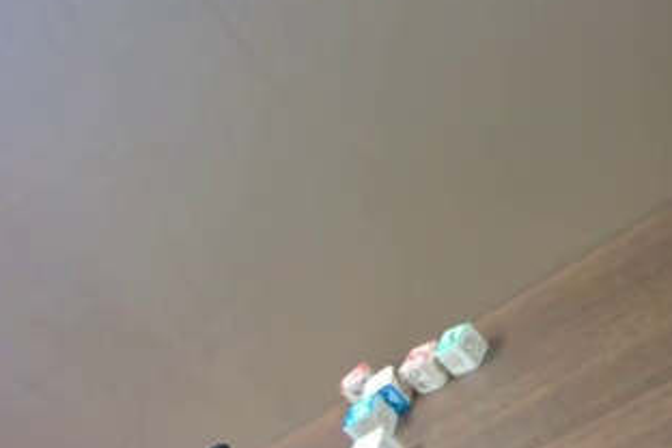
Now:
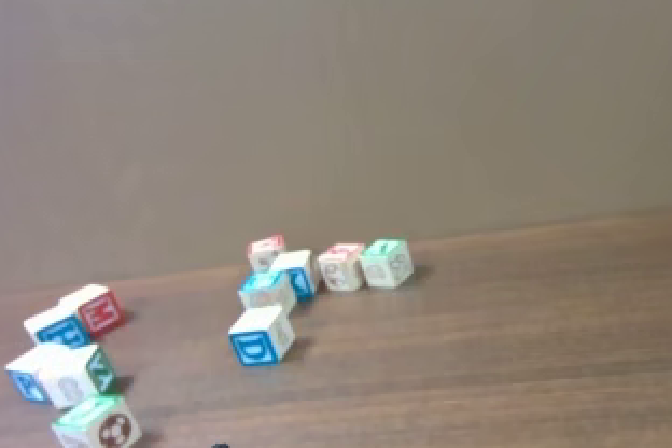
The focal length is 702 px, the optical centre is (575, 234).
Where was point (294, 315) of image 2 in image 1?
[399, 430]
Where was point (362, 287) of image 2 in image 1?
[449, 379]
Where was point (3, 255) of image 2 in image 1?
out of view
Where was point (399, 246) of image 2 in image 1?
[465, 329]
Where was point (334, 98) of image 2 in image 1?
[356, 221]
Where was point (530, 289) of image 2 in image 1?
[595, 318]
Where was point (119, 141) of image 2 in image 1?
[197, 339]
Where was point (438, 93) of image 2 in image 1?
[442, 177]
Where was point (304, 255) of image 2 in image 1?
[388, 371]
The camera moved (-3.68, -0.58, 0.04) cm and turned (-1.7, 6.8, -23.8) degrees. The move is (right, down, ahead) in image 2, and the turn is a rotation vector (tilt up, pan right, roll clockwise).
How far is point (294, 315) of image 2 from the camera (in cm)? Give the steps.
Same point in image 1: (399, 430)
Lens distortion: small
Corrected for the turn = (399, 430) rotated by (1.7, -6.8, 23.8) degrees = (248, 308)
Shift in x = 248 − 294 = -46 px
Pixels from centre = 248 − 575 = -327 px
Depth = (focal length × move right − pixels from centre × move ahead) / shift = (702 × (-3.68) − (-327) × 0.04) / (-46) = (-2583.36 − (-13.08)) / (-46) = -2570.28 / (-46) = 55.9 cm
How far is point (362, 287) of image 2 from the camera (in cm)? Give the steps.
Same point in image 1: (449, 379)
Lens distortion: small
Corrected for the turn = (449, 379) rotated by (1.7, -6.8, 23.8) degrees = (318, 280)
Shift in x = 318 − 362 = -44 px
Pixels from centre = 318 − 575 = -257 px
Depth = (focal length × move right − pixels from centre × move ahead) / shift = (702 × (-3.68) − (-257) × 0.04) / (-44) = (-2583.36 − (-10.28)) / (-44) = -2573.08 / (-44) = 58.5 cm
